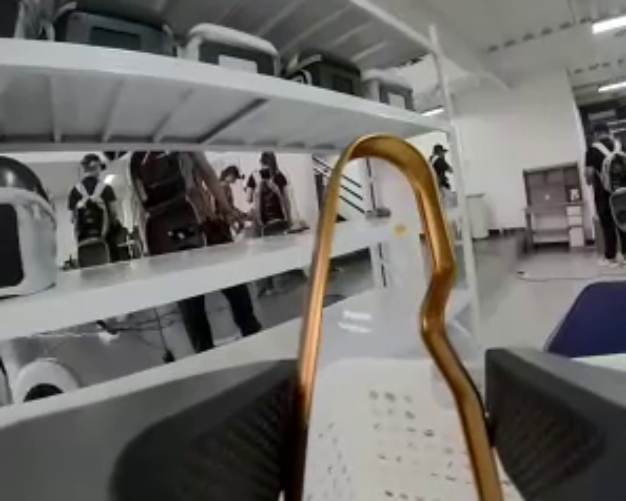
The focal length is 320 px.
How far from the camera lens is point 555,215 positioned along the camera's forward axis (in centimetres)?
375.7

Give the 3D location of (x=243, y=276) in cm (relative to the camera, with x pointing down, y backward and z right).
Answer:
(5.4, -64.9, -14.0)

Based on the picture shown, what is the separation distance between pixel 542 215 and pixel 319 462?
498.3cm

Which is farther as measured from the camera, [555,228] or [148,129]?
[555,228]

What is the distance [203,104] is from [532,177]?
4706mm

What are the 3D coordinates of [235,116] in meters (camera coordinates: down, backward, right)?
(-0.393, -0.902, -0.243)

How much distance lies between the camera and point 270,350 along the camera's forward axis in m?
1.10

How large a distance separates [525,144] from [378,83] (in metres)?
4.07

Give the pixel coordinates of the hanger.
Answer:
(317, 306)

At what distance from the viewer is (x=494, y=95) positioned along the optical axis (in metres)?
3.98

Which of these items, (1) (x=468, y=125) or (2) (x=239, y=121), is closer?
(2) (x=239, y=121)

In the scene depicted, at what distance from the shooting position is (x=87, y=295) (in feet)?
1.55

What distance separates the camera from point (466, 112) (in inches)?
170.35

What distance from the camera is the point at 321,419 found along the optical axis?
242 mm

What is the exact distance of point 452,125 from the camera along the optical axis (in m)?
1.29

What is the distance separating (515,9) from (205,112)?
314.5 centimetres

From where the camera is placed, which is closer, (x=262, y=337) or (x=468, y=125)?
(x=262, y=337)

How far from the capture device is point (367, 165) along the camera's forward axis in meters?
1.71
